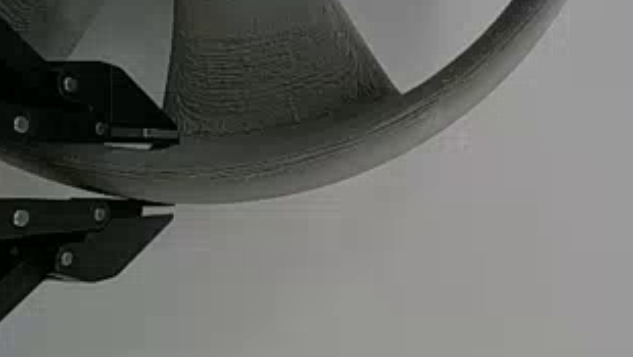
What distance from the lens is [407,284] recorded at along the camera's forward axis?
21.1 cm

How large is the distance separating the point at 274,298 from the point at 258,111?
10.5cm

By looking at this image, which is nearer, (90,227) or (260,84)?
(90,227)

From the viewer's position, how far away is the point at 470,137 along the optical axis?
216 millimetres

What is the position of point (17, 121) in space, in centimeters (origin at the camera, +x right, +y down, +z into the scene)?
(-6.7, -1.3, 10.3)

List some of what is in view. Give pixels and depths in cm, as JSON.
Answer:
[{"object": "wheel", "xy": [274, 170], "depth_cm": 12.5}]

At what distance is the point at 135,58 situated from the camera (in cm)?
23.5

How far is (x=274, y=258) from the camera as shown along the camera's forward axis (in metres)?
0.218

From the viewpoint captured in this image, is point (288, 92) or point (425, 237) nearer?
point (288, 92)

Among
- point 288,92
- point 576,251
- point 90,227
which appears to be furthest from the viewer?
point 576,251

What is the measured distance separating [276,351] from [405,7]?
18.5 centimetres

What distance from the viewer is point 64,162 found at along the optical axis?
11.9 centimetres

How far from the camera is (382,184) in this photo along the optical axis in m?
0.217

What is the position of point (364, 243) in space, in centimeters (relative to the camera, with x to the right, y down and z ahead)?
(2.4, 3.2, 21.5)

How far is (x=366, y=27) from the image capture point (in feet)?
0.747

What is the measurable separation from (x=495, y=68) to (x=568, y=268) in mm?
127

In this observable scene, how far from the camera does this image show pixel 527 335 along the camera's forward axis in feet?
0.667

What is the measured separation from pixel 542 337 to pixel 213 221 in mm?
169
